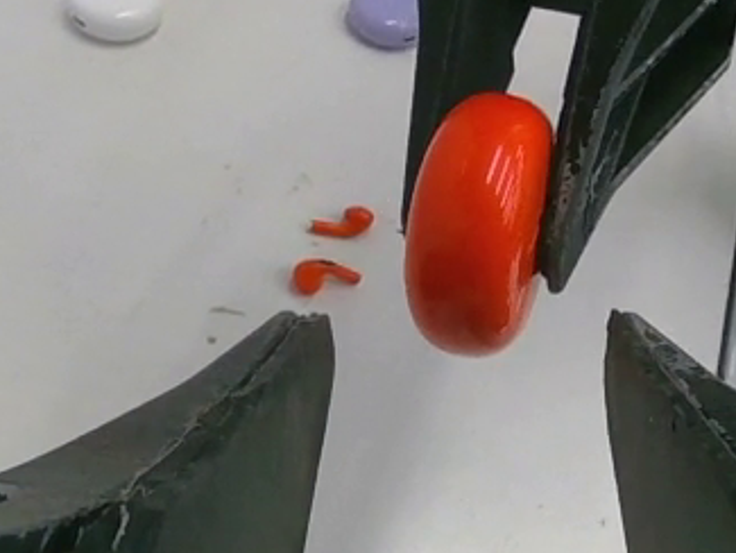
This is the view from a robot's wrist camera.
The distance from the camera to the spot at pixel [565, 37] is 57 cm.
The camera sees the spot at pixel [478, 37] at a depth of 17 cm.
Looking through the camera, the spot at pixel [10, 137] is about 45 cm away.
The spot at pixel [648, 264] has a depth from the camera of 47 cm.
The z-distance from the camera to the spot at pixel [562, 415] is 41 cm.
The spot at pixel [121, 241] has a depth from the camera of 43 cm.
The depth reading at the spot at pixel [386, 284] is 44 cm.
